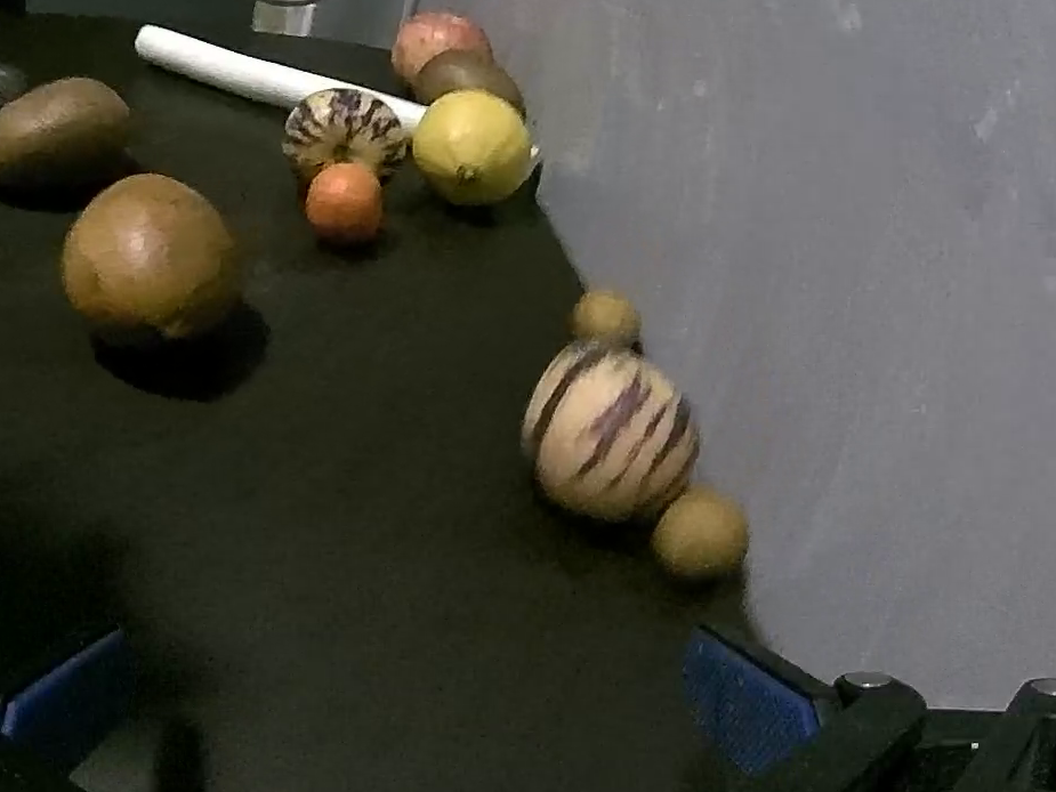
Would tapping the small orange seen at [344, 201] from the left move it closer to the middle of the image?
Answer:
yes
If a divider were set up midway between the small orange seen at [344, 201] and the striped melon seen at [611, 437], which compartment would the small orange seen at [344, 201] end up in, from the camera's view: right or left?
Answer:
left
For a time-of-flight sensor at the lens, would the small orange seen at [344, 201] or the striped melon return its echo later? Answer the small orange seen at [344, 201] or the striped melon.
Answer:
the small orange
